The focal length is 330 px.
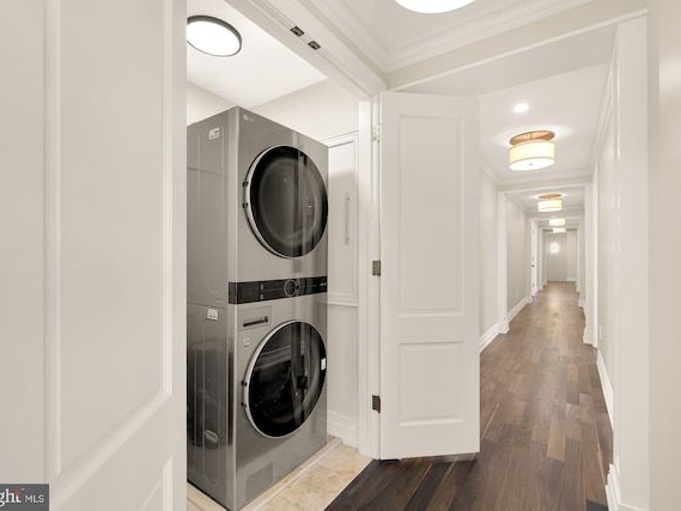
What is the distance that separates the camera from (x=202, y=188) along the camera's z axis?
1755 mm

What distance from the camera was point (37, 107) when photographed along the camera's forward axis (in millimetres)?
452

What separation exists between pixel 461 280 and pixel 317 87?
171 centimetres

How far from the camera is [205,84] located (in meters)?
2.44

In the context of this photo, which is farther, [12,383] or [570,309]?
[570,309]

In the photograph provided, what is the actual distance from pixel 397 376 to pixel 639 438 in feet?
3.67

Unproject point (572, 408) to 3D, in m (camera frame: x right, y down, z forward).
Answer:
(1.94, 1.28, 2.66)

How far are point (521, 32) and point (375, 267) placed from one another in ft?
4.76

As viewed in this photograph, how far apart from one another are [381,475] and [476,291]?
122 centimetres

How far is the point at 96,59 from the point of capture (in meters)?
0.56

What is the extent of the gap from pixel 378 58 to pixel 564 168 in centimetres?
385

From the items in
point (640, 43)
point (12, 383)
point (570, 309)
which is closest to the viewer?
point (12, 383)

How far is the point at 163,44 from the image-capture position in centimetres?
76

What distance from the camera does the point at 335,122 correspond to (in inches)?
91.5

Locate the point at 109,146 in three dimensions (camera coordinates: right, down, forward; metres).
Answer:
(-0.41, -0.19, 0.59)

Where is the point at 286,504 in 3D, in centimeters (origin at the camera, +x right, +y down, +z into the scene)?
(-27, 127, 168)

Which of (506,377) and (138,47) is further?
(506,377)

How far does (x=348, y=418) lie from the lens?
2.26 meters

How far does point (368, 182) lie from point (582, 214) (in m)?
8.47

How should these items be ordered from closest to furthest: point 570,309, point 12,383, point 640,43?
point 12,383, point 640,43, point 570,309

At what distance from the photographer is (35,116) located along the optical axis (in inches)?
17.6

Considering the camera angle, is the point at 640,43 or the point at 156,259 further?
the point at 640,43

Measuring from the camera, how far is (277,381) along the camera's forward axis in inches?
72.2
